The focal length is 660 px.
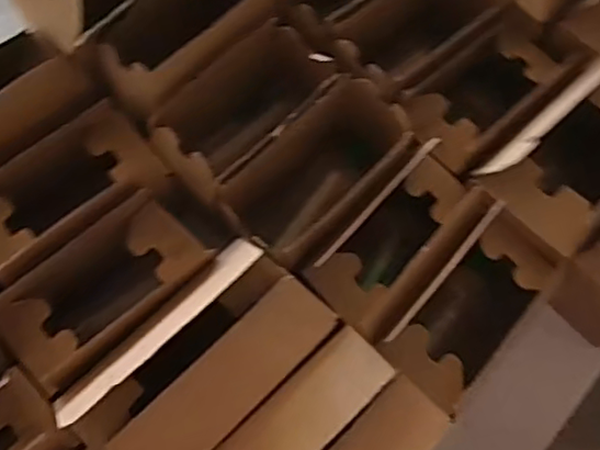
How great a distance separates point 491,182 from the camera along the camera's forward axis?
2.247 ft

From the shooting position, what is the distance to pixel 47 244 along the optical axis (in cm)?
64.2

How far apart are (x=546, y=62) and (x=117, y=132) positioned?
494 mm

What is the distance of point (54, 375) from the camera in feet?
2.053

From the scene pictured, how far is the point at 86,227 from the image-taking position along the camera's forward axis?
66.0 centimetres

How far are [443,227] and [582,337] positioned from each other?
27.5 centimetres

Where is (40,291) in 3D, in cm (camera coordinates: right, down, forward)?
(-25.3, 6.3, 65.5)

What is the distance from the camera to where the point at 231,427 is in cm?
62.4

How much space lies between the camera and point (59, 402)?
611 mm

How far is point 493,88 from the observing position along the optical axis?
897 mm

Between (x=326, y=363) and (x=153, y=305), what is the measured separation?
17.9cm

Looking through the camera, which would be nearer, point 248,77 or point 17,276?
point 17,276

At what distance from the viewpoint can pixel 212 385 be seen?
634 millimetres

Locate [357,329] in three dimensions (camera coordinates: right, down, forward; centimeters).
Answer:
(5.5, 9.9, 63.9)

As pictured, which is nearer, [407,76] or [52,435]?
[52,435]

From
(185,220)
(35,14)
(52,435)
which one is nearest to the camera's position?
(52,435)

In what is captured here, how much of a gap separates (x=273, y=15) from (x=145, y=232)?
28.0cm

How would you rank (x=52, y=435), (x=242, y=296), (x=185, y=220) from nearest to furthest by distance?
(x=52, y=435)
(x=242, y=296)
(x=185, y=220)

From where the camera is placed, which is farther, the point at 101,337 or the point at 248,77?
the point at 248,77

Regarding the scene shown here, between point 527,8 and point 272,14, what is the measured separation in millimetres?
295

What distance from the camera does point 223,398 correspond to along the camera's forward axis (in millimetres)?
630

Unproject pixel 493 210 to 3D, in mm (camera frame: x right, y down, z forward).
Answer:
(199, -16, 673)

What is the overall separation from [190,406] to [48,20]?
44.4 cm
